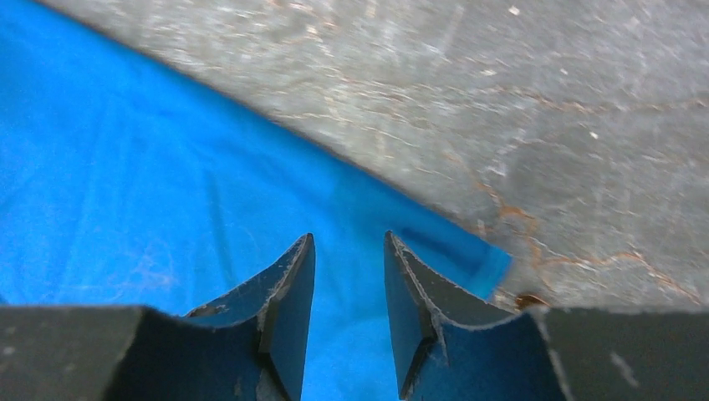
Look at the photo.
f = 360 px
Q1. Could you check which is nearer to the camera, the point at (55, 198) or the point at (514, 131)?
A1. point at (514, 131)

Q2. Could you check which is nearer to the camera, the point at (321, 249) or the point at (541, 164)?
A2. point at (541, 164)

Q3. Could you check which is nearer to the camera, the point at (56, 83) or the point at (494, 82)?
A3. point at (494, 82)

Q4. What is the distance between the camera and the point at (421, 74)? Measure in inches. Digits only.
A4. 6.7

